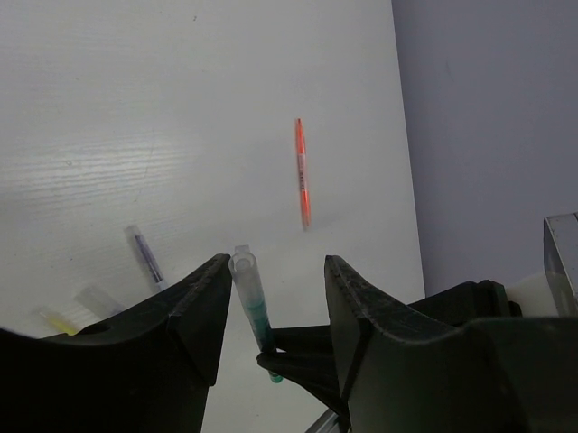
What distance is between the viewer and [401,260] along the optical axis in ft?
2.18

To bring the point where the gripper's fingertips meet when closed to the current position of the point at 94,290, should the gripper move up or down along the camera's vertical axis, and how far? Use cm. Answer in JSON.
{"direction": "down", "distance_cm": 3.7}

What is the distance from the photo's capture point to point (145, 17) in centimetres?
30.6

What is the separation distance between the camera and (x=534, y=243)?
628mm

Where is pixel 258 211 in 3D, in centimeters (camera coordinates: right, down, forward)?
(-3.7, -1.1, 40.1)

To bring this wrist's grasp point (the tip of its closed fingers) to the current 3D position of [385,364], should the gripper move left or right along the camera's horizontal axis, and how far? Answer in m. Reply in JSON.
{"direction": "right", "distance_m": 0.021}

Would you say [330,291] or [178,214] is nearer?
[330,291]

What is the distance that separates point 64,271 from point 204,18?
270mm

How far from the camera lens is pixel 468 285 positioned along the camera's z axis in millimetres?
169

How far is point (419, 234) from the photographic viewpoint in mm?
765

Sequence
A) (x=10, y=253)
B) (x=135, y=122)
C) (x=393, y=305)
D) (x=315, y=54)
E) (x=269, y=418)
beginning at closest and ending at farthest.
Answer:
(x=393, y=305) → (x=10, y=253) → (x=135, y=122) → (x=269, y=418) → (x=315, y=54)

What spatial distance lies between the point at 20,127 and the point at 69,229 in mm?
77

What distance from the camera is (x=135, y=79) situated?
0.981 feet

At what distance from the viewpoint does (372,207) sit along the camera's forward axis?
0.59 metres

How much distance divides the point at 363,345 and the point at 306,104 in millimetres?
432

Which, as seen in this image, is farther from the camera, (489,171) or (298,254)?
(489,171)

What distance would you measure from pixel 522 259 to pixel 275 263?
1.642 ft

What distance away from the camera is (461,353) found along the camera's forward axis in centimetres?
3.8

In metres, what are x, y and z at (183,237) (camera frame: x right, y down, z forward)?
(-0.101, 0.015, 0.332)

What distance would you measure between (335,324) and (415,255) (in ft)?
2.10

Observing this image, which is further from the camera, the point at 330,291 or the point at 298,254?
the point at 298,254

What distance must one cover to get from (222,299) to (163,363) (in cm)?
5.9

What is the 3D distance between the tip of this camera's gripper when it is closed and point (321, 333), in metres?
0.07

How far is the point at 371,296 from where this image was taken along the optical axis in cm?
9.4

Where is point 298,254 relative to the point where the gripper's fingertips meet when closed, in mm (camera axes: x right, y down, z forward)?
(15, 26, 301)

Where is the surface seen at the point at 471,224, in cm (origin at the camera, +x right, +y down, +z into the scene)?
(35.4, 0.5, 69.0)

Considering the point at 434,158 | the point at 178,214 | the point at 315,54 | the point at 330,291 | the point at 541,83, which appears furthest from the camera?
the point at 434,158
